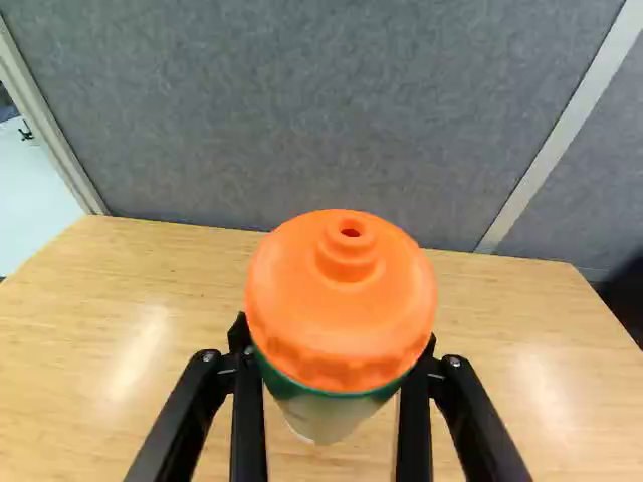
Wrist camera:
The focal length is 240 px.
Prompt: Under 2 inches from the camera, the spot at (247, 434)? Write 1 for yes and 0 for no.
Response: 0

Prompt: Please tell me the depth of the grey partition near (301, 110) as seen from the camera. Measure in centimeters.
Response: It's roughly 36 centimeters from the lens.

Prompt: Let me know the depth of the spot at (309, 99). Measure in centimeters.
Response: About 35 centimeters.

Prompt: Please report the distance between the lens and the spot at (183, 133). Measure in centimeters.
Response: I'd say 40 centimeters.

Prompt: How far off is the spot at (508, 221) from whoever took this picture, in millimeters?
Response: 471 millimeters from the camera.

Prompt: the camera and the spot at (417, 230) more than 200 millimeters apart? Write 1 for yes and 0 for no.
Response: 1

